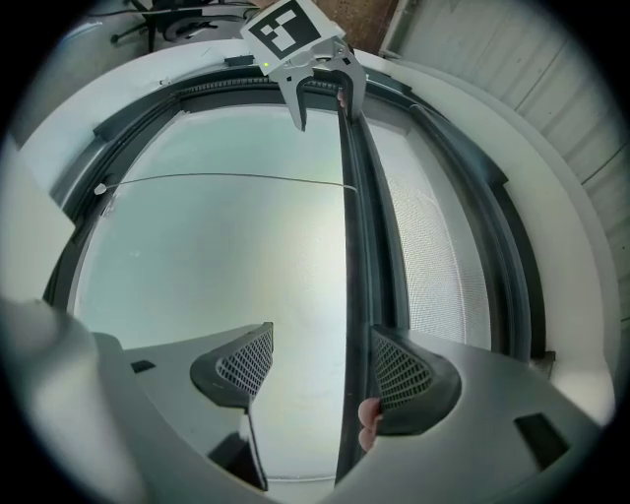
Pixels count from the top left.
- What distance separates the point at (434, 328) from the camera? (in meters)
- About 0.177 m from the camera.
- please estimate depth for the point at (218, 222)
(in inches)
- Roughly 7.1 in from the viewpoint.
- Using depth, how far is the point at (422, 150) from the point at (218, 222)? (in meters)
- That's roughly 0.489 m.
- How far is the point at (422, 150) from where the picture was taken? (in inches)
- Roughly 11.8 in from the viewpoint.
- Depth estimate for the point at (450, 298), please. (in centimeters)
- Looks like 19.5 cm.
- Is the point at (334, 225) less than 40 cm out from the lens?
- Yep.
